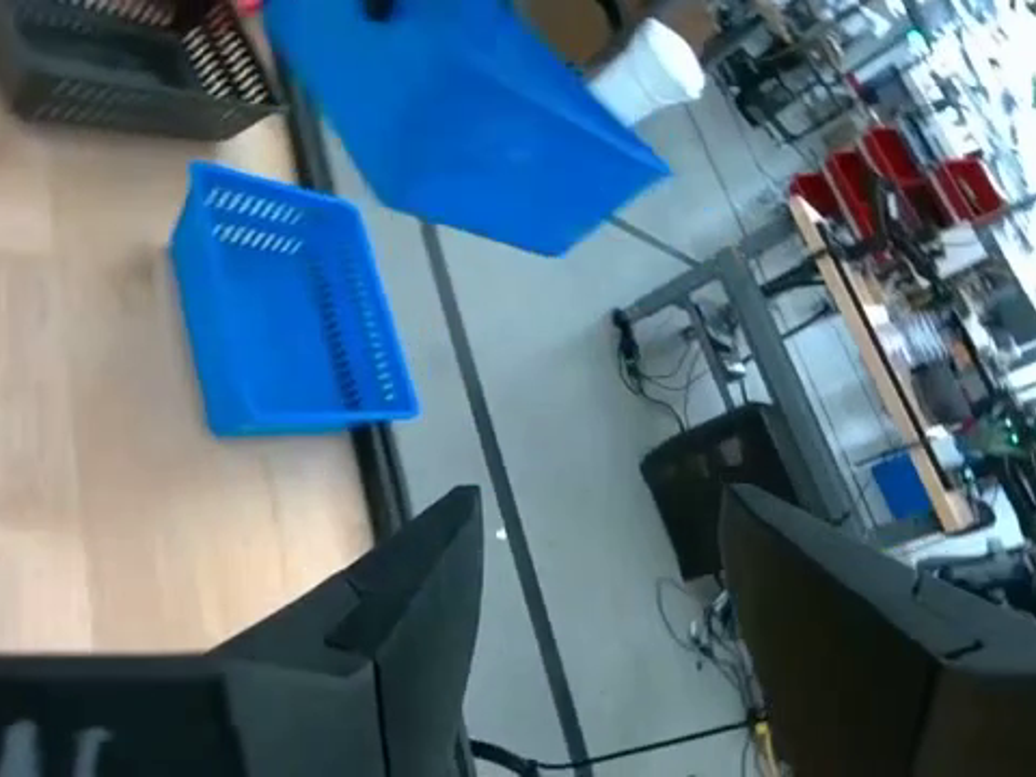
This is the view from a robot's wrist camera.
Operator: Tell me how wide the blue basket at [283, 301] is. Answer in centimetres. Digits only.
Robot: 11
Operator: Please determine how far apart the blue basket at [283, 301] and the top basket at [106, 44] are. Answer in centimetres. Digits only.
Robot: 19
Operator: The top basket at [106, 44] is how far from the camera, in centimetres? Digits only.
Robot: 42
